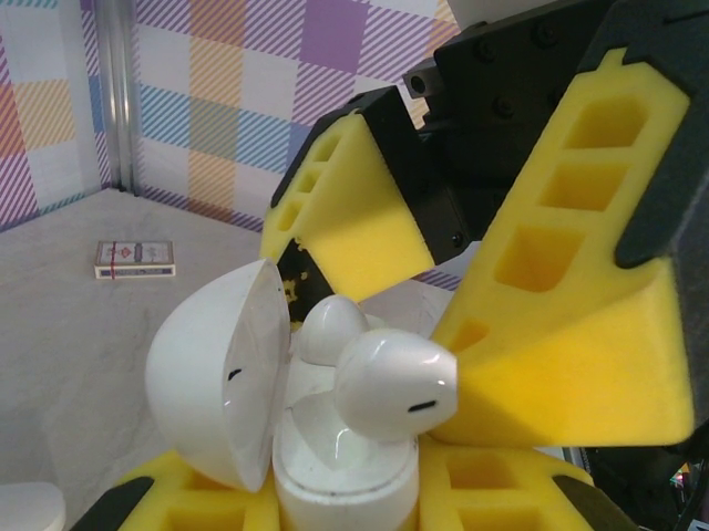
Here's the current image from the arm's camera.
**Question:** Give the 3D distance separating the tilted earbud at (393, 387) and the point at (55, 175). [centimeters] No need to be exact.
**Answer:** Around 77 cm, point to point.

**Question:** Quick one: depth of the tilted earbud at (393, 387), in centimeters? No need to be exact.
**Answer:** Estimated at 5 cm.

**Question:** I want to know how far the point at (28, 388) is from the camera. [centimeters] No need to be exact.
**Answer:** Its depth is about 37 cm.

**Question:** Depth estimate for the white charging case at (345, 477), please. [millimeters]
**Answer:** Estimated at 52 mm.

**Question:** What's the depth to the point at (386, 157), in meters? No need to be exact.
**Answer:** It's about 0.13 m away.

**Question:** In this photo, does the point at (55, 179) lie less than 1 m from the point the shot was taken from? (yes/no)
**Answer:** yes

